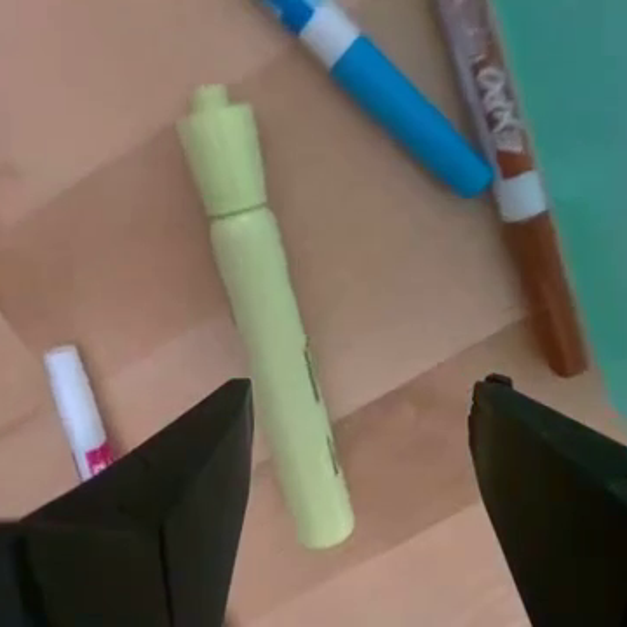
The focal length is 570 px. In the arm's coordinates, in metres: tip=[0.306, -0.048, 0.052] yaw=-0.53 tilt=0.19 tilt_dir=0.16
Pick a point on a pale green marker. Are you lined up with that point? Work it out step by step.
Pale green marker: pixel (262, 323)
Spot straight below the gripper: (315, 349)
Error right in the image ≈ -0.014 m
Error up in the image ≈ 0.008 m
Image right, in the arm's axes = (cos(yaw), sin(yaw)) = (cos(-0.53), sin(-0.53)) = (0.863, -0.506)
Image up, in the arm's axes = (-sin(yaw), cos(yaw)) = (0.506, 0.863)
Move = error right × image right + error up × image up = -0.014 × (0.863, -0.506) + 0.008 × (0.506, 0.863) = (-0.008, 0.014) m
Goal = tip + move = (0.306, -0.048) + (-0.008, 0.014) = (0.298, -0.034) m
Length of the move = √((-0.008)² + 0.014²) = 0.016 m
Lined up (within 0.02 m)? 0.016 < 0.02, so yes
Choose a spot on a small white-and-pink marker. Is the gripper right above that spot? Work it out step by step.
Small white-and-pink marker: pixel (77, 410)
Spot straight below the gripper: (315, 349)
Error right in the image ≈ -0.062 m
Error up in the image ≈ -0.017 m
Image right, in the arm's axes = (cos(yaw), sin(yaw)) = (cos(-0.53), sin(-0.53)) = (0.863, -0.506)
Image up, in the arm's axes = (-sin(yaw), cos(yaw)) = (0.506, 0.863)
Move = error right × image right + error up × image up = -0.062 × (0.863, -0.506) + (-0.017) × (0.506, 0.863) = (-0.062, 0.017) m
Goal = tip + move = (0.306, -0.048) + (-0.062, 0.017) = (0.244, -0.031) m
Length of the move = √((-0.062)² + 0.017²) = 0.064 m
Lined up (within 0.02 m)? 0.064 ≥ 0.02, so no
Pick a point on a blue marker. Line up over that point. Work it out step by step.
Blue marker: pixel (385, 87)
Spot straight below the gripper: (315, 349)
Error right in the image ≈ 0.016 m
Error up in the image ≈ 0.064 m
Image right, in the arm's axes = (cos(yaw), sin(yaw)) = (cos(-0.53), sin(-0.53)) = (0.863, -0.506)
Image up, in the arm's axes = (-sin(yaw), cos(yaw)) = (0.506, 0.863)
Move = error right × image right + error up × image up = 0.016 × (0.863, -0.506) + 0.064 × (0.506, 0.863) = (0.046, 0.047) m
Goal = tip + move = (0.306, -0.048) + (0.046, 0.047) = (0.352, -0.001) m
Length of the move = √(0.046² + 0.047²) = 0.066 m
Lined up before the move (within 0.02 m)? 0.066 ≥ 0.02, so no
